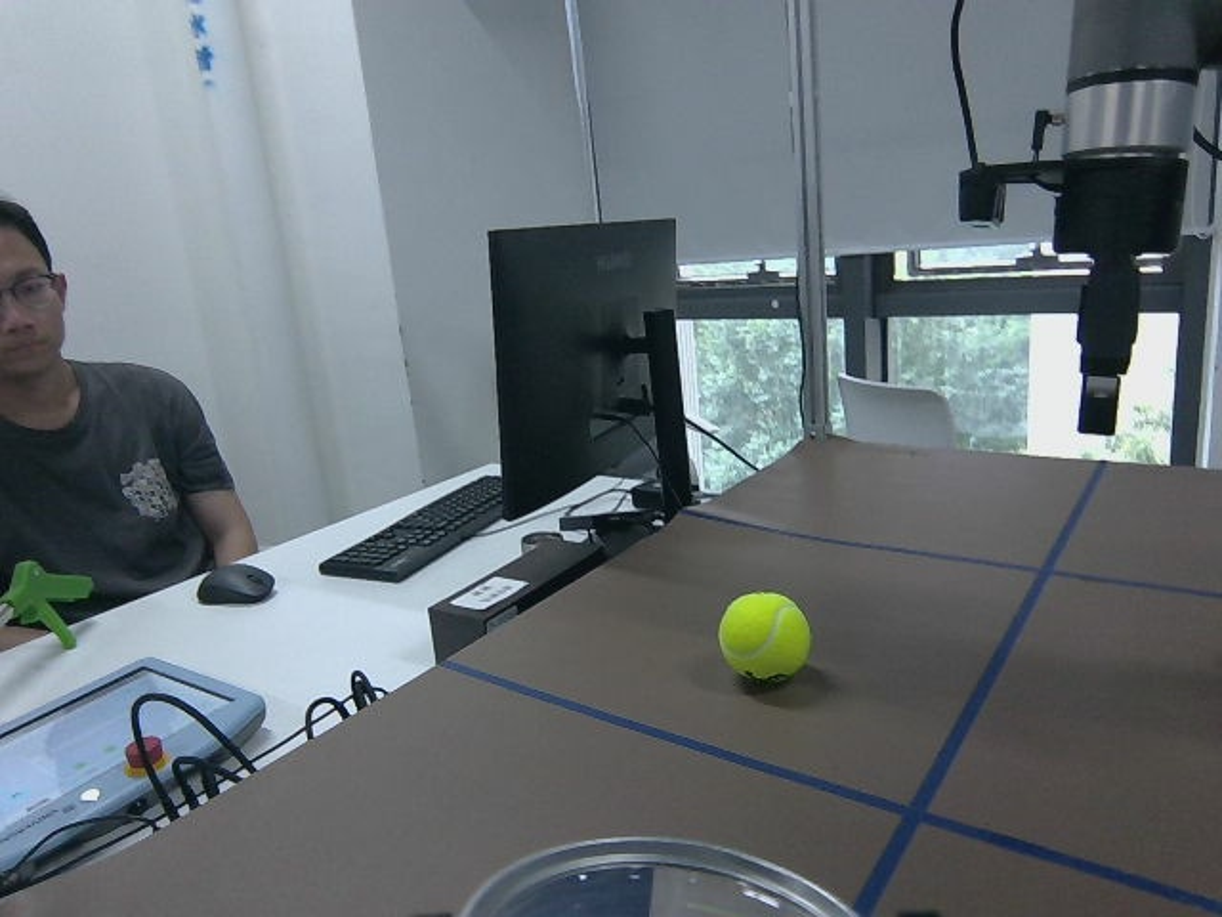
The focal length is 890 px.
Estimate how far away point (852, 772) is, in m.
0.563
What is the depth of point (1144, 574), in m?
0.803
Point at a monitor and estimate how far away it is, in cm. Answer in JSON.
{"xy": [583, 295], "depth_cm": 109.1}
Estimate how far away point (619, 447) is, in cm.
123.4
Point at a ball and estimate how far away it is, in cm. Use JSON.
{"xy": [766, 629], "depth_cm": 64.7}
